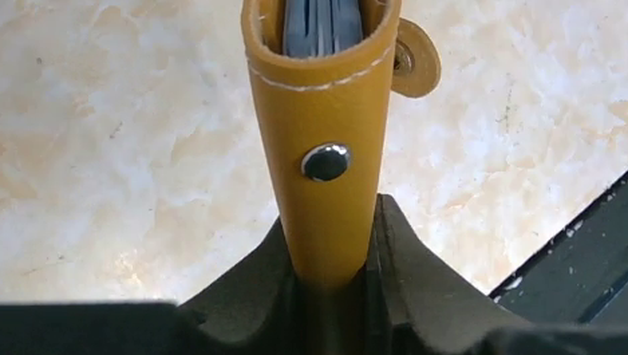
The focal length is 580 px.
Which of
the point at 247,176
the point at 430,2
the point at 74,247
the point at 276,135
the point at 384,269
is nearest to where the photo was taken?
the point at 276,135

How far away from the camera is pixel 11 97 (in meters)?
0.26

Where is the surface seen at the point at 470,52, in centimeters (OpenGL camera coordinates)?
(9.9, 7.9, -35.5)

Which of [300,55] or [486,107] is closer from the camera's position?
[300,55]

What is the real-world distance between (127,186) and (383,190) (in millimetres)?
141

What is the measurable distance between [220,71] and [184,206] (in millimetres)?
70

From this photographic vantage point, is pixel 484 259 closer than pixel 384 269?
No

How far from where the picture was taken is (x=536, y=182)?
0.39m

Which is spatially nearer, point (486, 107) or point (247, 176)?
point (247, 176)

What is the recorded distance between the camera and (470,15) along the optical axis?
0.35m

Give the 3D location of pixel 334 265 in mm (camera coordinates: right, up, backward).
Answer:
(3, -14, -95)

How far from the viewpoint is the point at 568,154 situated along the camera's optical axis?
1.295ft

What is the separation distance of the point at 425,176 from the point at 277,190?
27.4cm

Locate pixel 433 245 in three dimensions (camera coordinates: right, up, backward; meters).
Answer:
(0.073, -0.041, -0.353)

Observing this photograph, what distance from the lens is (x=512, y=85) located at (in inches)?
14.59

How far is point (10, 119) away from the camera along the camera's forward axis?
0.845 feet

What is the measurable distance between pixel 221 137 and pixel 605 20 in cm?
29.6

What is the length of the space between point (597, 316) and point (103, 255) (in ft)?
1.08

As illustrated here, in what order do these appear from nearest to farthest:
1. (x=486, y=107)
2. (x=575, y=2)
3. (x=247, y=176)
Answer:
(x=247, y=176) → (x=486, y=107) → (x=575, y=2)

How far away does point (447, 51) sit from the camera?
1.143 ft

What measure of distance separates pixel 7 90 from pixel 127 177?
0.209ft

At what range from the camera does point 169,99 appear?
284mm

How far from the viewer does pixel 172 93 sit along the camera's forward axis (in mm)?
284
